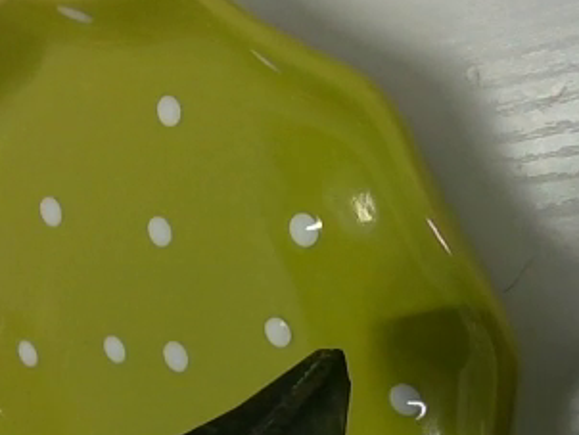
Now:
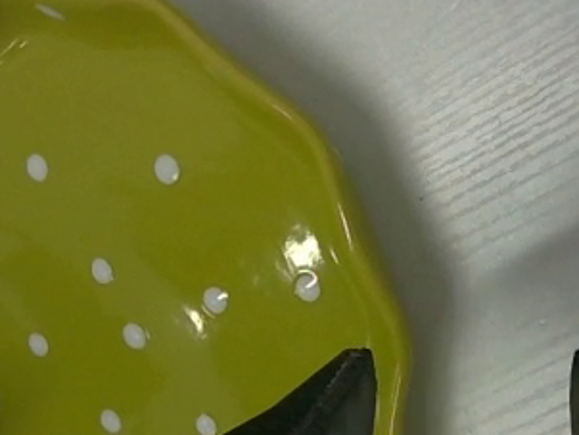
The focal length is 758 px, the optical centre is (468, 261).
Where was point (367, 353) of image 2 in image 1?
on the gripper
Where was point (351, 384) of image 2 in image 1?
on the gripper
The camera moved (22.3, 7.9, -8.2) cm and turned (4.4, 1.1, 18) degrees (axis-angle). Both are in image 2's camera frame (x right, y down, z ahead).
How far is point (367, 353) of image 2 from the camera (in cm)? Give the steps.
Same point in image 1: it moves with the camera, so can't triangulate
Estimated depth: about 14.4 cm
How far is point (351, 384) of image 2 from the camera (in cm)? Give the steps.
Same point in image 1: it moves with the camera, so can't triangulate
Estimated depth: about 12.5 cm
